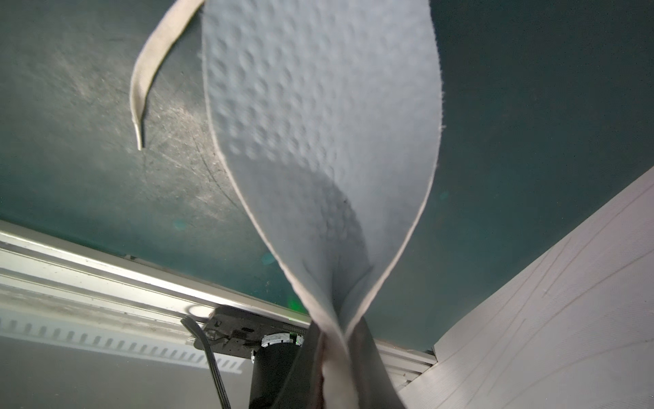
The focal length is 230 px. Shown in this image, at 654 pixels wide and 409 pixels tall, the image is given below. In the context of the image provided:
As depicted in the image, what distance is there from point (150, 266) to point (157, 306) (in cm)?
5.8

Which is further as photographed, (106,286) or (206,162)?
(106,286)

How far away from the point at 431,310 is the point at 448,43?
0.34 metres

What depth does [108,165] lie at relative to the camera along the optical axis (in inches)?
6.90

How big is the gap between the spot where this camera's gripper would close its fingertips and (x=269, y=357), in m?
0.23

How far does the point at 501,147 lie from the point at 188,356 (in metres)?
0.43

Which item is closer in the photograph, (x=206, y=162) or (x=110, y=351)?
(x=206, y=162)

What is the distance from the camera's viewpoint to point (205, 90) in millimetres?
164

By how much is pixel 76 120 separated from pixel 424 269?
1.196ft

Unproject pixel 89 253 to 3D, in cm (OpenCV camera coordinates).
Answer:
(-21.7, 4.3, 20.5)

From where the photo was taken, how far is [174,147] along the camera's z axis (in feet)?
0.58

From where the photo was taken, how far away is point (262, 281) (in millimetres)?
262

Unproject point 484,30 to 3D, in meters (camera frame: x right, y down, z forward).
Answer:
(0.122, -0.126, 0.182)

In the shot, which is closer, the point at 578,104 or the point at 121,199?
the point at 121,199

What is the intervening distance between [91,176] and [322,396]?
0.22 meters

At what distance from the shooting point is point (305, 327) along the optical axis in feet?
1.03

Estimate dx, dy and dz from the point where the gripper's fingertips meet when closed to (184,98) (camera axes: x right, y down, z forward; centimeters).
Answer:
(-10.6, -11.9, 6.9)

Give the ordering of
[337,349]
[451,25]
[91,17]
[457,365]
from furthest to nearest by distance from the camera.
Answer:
[457,365] > [451,25] > [91,17] > [337,349]

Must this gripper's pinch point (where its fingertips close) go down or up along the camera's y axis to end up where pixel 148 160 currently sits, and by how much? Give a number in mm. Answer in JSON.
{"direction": "up", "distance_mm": 80}

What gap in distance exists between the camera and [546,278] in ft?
1.19

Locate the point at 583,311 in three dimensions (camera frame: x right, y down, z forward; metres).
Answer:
(0.351, 0.142, 0.317)

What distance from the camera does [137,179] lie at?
18.4cm

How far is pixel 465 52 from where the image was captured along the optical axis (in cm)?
18.7

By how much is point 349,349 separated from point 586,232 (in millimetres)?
463

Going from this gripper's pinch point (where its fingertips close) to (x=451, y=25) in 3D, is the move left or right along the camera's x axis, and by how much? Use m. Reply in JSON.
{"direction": "right", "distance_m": 0.092}

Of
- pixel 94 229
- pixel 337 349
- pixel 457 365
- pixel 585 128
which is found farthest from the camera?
pixel 457 365

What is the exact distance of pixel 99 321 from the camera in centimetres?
24.1
